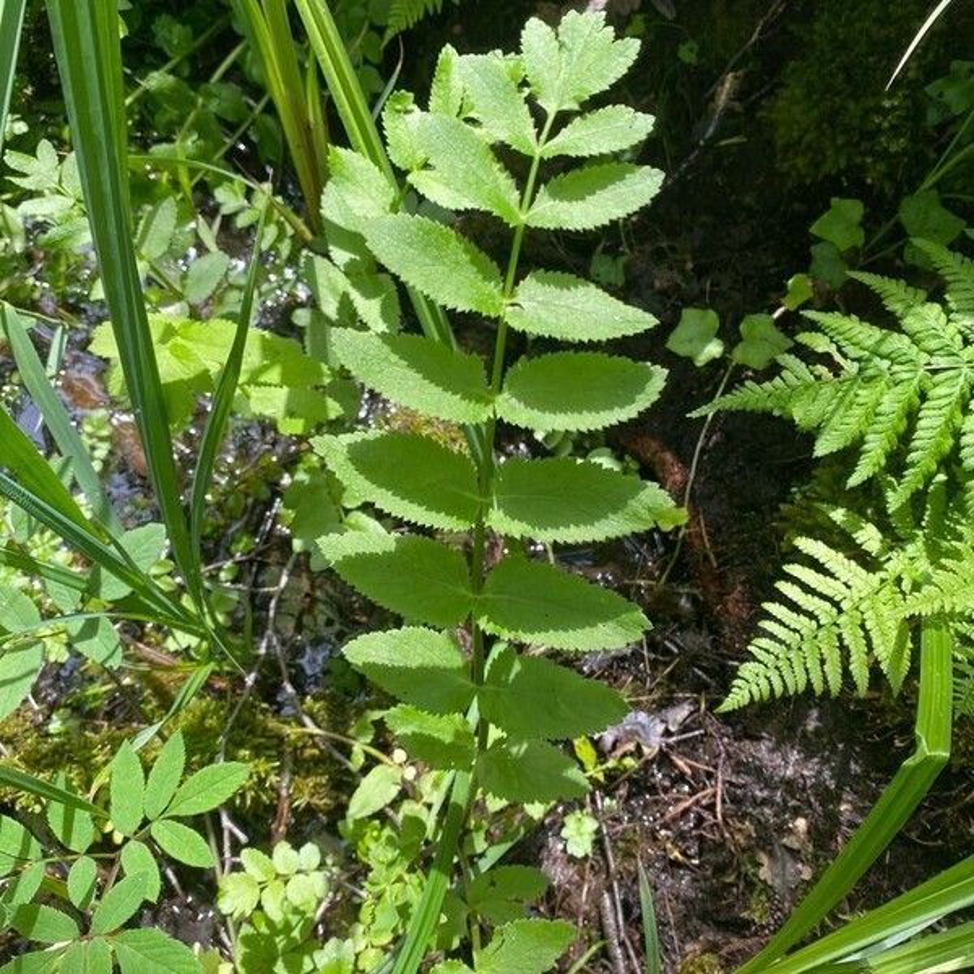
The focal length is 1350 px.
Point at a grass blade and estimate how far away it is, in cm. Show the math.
Pixel: (223, 398)
Endpoints: (197, 560), (265, 203)
Span in the image = sqrt((265 - 197)^2 + (560 - 203)^2) = 363 px
Real span: about 9.6 cm
Distance = focal length * real span / span in the image = 1350 * 9.6 / 363 = 35.7 cm
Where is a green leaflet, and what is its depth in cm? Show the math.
Pixel: (573, 500)
Endpoints: (494, 495), (674, 508)
Span in the image = sqrt((674 - 494)^2 + (508 - 495)^2) = 180 px
Real span: about 4.2 cm
Distance = focal length * real span / span in the image = 1350 * 4.2 / 180 = 31.5 cm
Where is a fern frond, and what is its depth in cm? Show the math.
Pixel: (827, 627)
Endpoints: (721, 710), (905, 565)
Span in the image = sqrt((905 - 721)^2 + (710 - 565)^2) = 234 px
Real span: about 6.8 cm
Distance = focal length * real span / span in the image = 1350 * 6.8 / 234 = 39.2 cm
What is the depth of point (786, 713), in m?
0.423
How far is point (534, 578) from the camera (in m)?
0.326
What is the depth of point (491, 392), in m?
0.309
